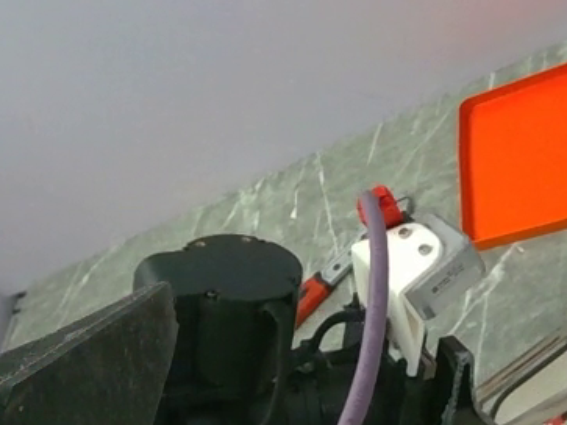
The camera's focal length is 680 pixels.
Input: How far from the point at column 146, row 58 is the point at column 531, row 363?
1) 116.4 cm
2) 53.5 cm
3) 549.8 cm
4) 252.9 cm
Output: 2)
Input: what's the real distance the point at column 85, row 188 to the point at column 153, row 100
1) 19.0 cm
2) 13.2 cm
Output: 1)
Input: Which is the more distant of the point at column 146, row 58 and the point at column 121, row 338?
1) the point at column 146, row 58
2) the point at column 121, row 338
Output: 1)
Input: What's the z-distance of the point at column 153, row 100 from the camera?
1) 39.8 cm
2) 84.4 cm
3) 58.0 cm
4) 27.3 cm
Output: 2)
